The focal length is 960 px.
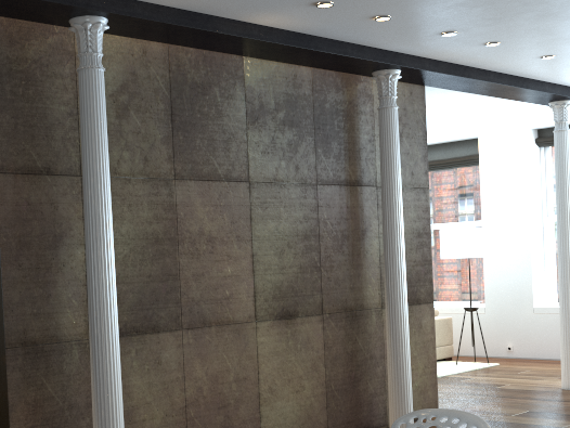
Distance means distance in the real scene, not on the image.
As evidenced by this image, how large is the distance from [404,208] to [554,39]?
1782 millimetres

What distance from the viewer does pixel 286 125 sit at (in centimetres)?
728

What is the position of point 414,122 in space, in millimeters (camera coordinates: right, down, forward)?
(1107, -778, 8534)

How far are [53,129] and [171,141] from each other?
0.95 metres

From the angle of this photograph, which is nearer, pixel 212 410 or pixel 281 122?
pixel 212 410

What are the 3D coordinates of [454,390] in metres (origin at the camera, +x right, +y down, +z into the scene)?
(1.76, 1.84, 10.09)

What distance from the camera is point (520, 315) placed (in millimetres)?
12883

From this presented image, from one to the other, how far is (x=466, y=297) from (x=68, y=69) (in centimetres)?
911

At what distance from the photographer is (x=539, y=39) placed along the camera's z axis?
7.55 metres

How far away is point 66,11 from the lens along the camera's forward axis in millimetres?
5436

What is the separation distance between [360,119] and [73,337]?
3.32 meters

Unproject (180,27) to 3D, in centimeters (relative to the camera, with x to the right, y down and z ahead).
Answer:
(-65, -115, 599)

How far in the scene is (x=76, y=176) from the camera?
579 cm

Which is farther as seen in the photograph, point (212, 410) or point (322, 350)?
point (322, 350)

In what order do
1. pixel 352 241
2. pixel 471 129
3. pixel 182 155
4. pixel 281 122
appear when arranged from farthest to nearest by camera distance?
pixel 471 129, pixel 352 241, pixel 281 122, pixel 182 155

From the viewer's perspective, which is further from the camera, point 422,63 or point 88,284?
point 422,63

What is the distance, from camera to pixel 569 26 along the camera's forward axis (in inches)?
283

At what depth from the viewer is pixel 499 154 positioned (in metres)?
13.1

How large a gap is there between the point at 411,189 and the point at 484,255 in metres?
3.93

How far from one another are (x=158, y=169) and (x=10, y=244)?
49.3 inches

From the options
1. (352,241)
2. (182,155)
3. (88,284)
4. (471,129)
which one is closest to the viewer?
(88,284)

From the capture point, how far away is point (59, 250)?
565cm

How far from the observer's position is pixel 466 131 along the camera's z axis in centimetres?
1288
